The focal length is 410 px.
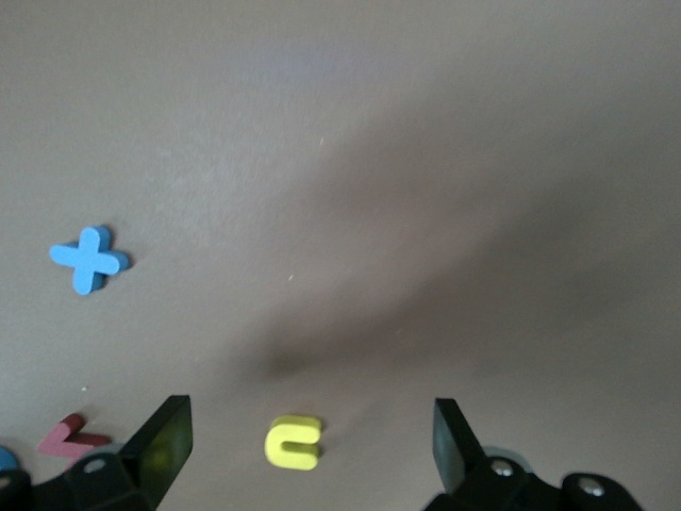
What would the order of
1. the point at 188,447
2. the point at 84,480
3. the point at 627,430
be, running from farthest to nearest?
the point at 627,430 > the point at 188,447 > the point at 84,480

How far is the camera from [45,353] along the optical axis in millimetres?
192

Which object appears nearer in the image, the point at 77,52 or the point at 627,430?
the point at 77,52

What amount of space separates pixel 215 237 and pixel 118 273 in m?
0.048

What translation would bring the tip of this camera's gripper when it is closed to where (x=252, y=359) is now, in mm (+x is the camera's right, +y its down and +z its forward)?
(-31, -13, 26)

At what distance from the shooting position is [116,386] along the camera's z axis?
19.4 centimetres

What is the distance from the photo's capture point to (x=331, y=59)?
164 millimetres

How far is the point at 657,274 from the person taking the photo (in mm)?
176

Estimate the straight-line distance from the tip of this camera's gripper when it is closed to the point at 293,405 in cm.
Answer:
3.3

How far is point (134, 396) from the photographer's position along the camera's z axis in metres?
0.195

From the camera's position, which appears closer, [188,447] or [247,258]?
[188,447]

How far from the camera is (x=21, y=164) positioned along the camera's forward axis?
6.93 inches

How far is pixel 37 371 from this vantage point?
194mm

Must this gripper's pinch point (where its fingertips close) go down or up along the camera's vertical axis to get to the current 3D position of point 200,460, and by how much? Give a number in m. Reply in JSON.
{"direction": "down", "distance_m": 0.040}

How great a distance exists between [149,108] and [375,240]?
0.109 metres

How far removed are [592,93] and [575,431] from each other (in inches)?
5.91

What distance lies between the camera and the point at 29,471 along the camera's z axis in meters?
0.204

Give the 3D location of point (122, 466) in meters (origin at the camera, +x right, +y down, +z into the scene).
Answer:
(-0.058, 0.055, 0.107)

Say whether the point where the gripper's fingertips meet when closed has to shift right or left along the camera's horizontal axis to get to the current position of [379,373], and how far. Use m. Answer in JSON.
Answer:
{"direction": "right", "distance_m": 0.027}

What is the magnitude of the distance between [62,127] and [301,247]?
113 mm

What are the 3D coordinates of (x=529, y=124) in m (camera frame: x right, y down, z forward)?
(0.075, -0.054, 0.166)

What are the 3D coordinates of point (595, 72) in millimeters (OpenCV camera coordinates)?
(100, -73, 161)

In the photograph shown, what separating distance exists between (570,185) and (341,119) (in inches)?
3.90

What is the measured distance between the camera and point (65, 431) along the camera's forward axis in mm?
191

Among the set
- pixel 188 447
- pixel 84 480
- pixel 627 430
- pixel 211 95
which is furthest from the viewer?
pixel 627 430

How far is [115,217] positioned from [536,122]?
18.2 cm
